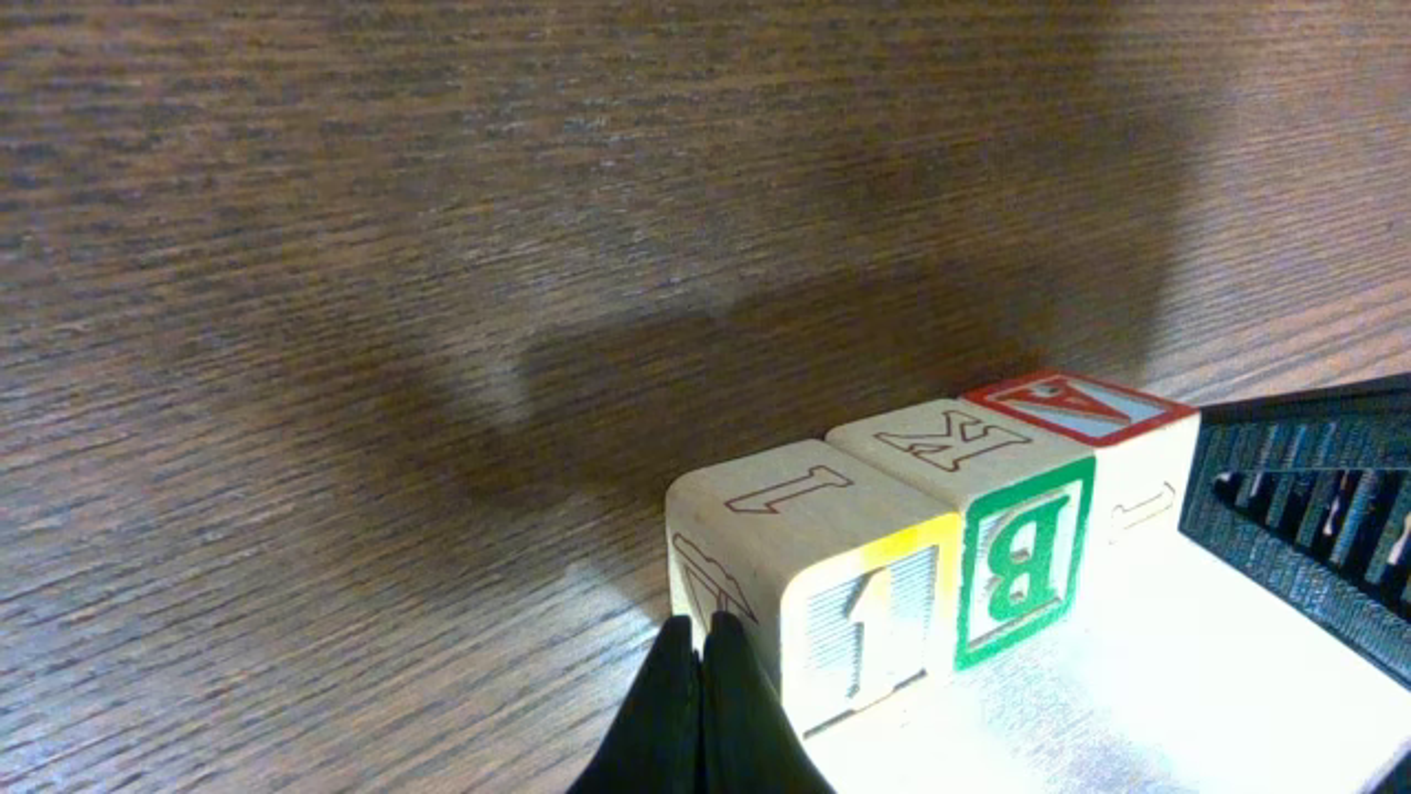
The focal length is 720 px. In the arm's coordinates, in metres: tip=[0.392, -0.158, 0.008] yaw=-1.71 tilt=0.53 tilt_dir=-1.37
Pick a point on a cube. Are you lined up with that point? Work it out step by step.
Cube: at (810, 548)
Spot straight below the gripper: (643, 584)
Gap right in the picture ≈ 0.011 m
Gap up in the picture ≈ 0.017 m
Picture right, in the arm's axes = (cos(yaw), sin(yaw)) = (cos(-1.71), sin(-1.71)) = (-0.139, -0.990)
Picture up, in the arm's axes = (-sin(yaw), cos(yaw)) = (0.990, -0.139)
Move = gap right × picture right + gap up × picture up = 0.011 × (-0.139, -0.990) + 0.017 × (0.990, -0.139) = (0.015, -0.013) m
Goal = tip + move = (0.392, -0.158) + (0.015, -0.013) = (0.407, -0.171) m
Length of the move = √(0.015² + (-0.013)²) = 0.01985 m
Lined up (within 0.02 m)? 0.01985 < 0.02, so yes
